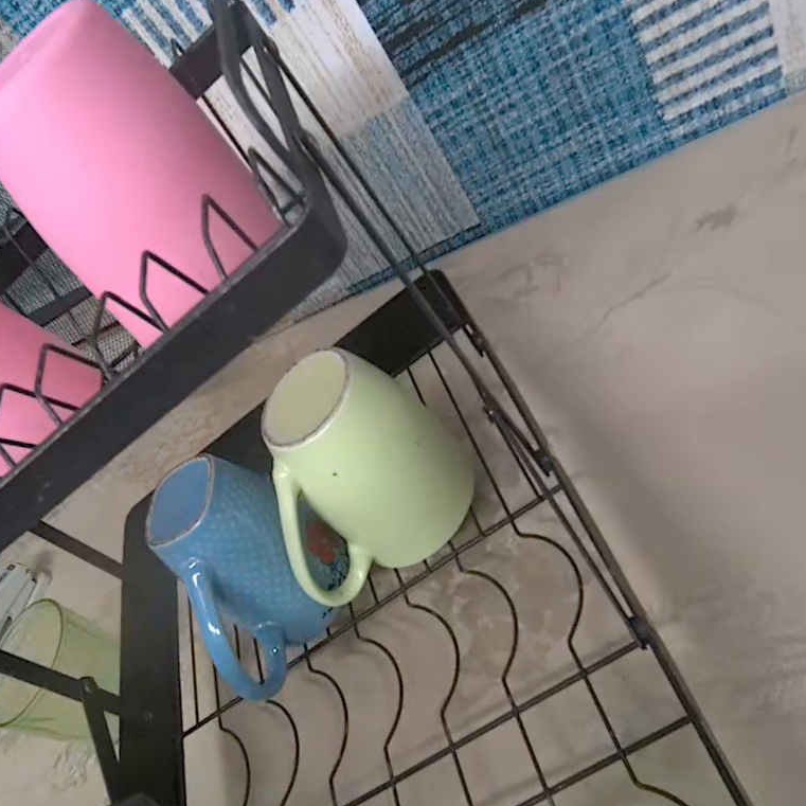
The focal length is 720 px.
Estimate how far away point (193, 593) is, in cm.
37.6
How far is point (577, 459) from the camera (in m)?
0.402
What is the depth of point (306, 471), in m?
0.357
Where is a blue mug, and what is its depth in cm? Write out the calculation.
Position in the image: (213, 518)
Opposite edges: (182, 463), (284, 648)
Span in pixels = √((284 − 182)² + (648 − 463)²) = 211 px
True span ≈ 11.2 cm
Depth = focal length × true span ÷ span in pixels = 720 × 11.2 ÷ 211 = 38.2 cm
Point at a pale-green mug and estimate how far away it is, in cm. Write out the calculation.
Position in the image: (369, 457)
Opposite edges: (296, 364), (408, 565)
Span in pixels = √((408 − 296)² + (565 − 364)²) = 230 px
True span ≈ 12.1 cm
Depth = focal length × true span ÷ span in pixels = 720 × 12.1 ÷ 230 = 37.9 cm
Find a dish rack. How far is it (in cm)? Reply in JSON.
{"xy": [496, 699], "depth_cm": 35.6}
